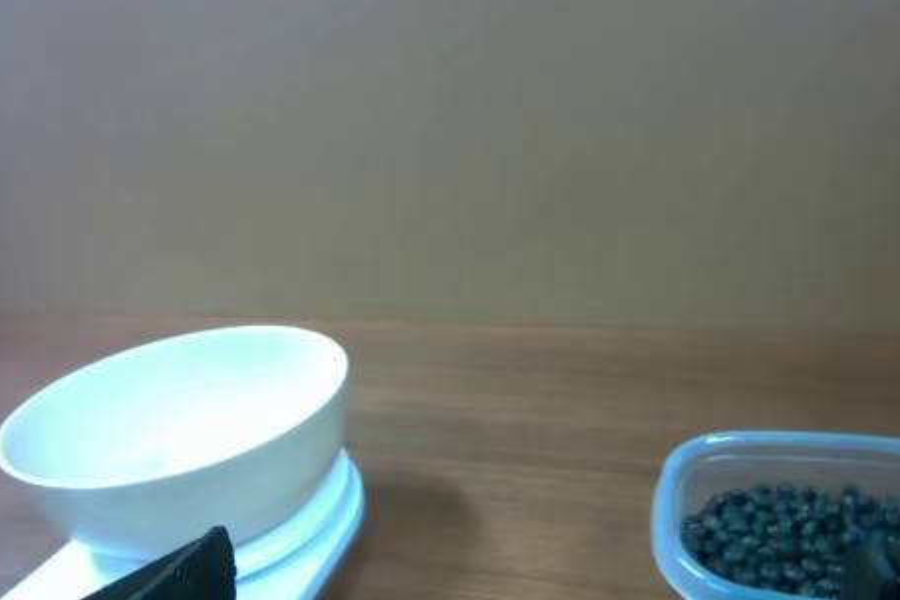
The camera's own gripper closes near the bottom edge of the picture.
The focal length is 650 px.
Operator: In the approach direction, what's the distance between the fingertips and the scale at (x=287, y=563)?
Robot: 18.0 cm.
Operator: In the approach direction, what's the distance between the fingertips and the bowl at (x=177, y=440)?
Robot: 26.0 cm.
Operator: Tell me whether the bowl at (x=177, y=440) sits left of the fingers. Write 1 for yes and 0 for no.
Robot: 1
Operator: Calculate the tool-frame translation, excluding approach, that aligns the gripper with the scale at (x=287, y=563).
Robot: Left 13.6 cm, down 17.2 cm.
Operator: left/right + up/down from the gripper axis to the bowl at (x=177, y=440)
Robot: Left 23.0 cm, down 15.1 cm.
